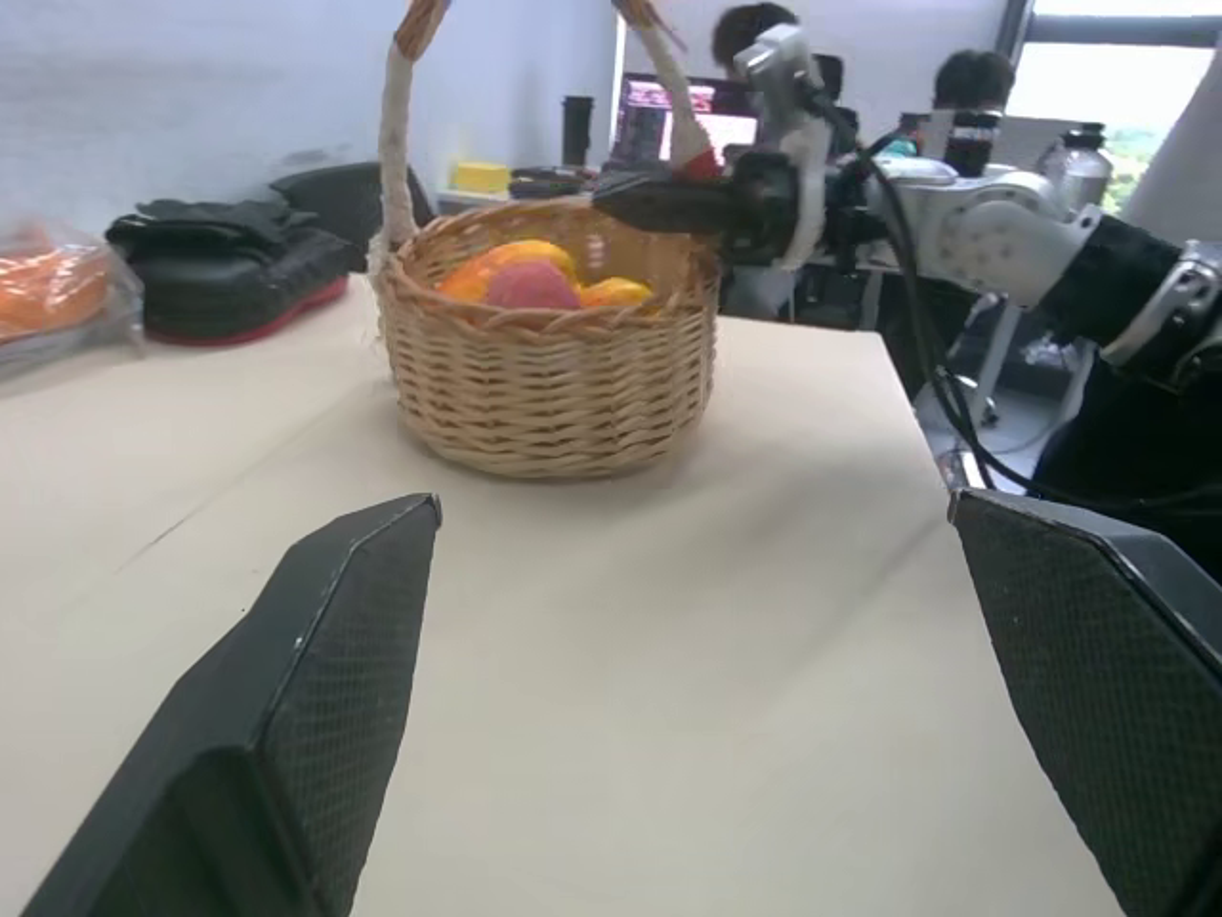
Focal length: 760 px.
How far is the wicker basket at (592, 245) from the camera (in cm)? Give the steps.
Actual size ~ 17.5 cm
Endpoints: (384, 232), (712, 254)
Apparent size = sqrt((712 - 384)**2 + (254 - 232)**2) = 329 px
Distance from the camera = focal length * actual size / apparent size = 760 * 17.5 / 329 = 40.4 cm
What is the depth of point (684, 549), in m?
0.36
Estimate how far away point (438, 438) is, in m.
0.40
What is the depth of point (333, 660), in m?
0.07
